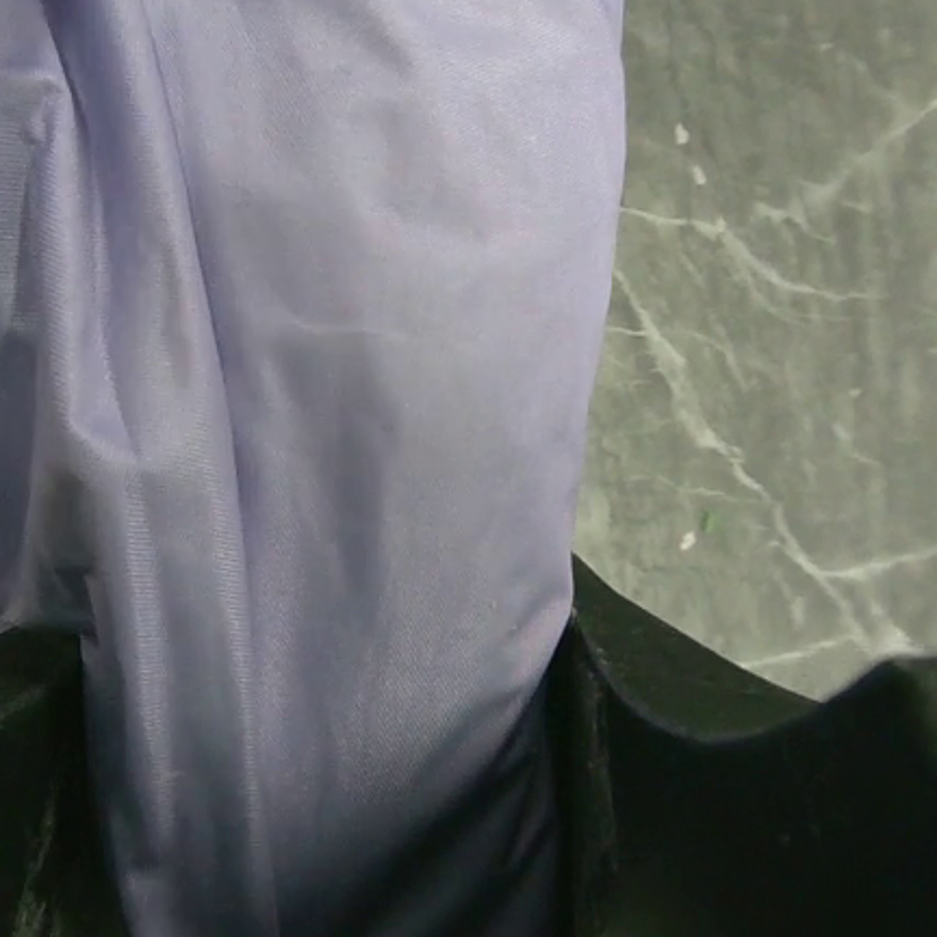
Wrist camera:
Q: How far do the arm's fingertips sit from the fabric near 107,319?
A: It's 3.1 inches.
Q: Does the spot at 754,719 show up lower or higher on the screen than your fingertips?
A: In the picture, the spot at 754,719 appears lower than the fingertips.
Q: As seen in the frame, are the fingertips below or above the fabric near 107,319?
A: The fingertips appear below the fabric near 107,319 in the frame.
